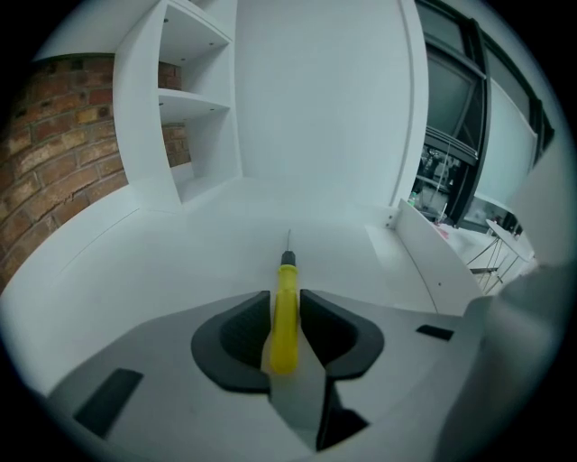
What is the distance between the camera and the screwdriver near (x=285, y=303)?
Around 9.8 cm.
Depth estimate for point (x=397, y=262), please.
Around 29.2 cm.
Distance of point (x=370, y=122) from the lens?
Around 49.2 cm.
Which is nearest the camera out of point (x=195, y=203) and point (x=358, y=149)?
Point (x=195, y=203).
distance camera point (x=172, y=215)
Around 24.2 cm.
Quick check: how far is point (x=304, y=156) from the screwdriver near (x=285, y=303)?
Around 70.9 cm.
